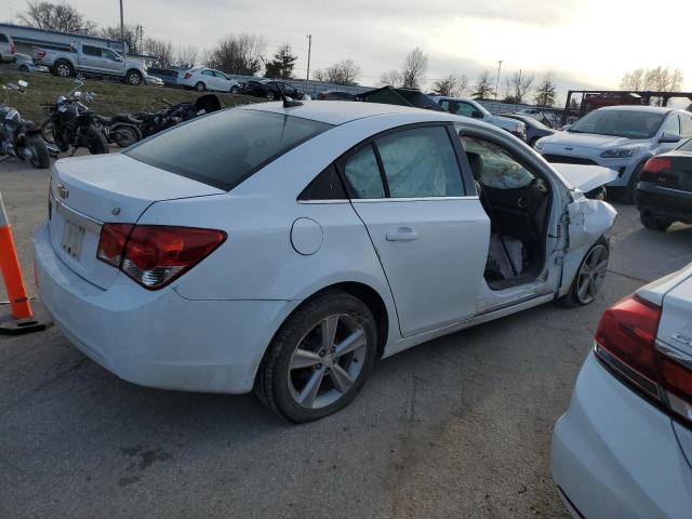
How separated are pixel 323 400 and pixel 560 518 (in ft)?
3.93

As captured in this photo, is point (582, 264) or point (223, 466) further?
point (582, 264)

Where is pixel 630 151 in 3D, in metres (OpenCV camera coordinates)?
(4.89, -1.85, 9.55)

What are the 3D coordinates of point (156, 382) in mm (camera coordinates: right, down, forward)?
(-792, 512, 2322)

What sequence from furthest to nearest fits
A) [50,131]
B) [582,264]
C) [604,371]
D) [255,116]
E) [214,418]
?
[50,131], [582,264], [255,116], [214,418], [604,371]

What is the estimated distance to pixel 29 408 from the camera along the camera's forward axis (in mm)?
2748

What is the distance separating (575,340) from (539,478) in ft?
5.82

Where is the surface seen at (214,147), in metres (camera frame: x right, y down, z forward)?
(-0.70, -0.60, 2.96)

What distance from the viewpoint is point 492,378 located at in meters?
3.41

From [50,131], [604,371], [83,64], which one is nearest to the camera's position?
[604,371]

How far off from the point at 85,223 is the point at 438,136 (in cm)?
198

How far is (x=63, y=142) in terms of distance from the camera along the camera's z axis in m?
9.71

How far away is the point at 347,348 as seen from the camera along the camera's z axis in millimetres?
2834

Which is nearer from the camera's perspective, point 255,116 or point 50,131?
point 255,116

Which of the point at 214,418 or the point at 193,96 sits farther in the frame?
the point at 193,96

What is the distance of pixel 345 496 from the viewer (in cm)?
234

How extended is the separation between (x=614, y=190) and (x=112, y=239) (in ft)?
32.8

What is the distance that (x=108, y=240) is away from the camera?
2338 mm

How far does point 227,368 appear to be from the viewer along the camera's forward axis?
2.40m

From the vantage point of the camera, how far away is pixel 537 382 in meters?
3.44

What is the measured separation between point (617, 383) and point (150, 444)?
1992 mm

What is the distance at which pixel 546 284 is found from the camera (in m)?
4.12

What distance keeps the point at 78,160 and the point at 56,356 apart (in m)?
1.14
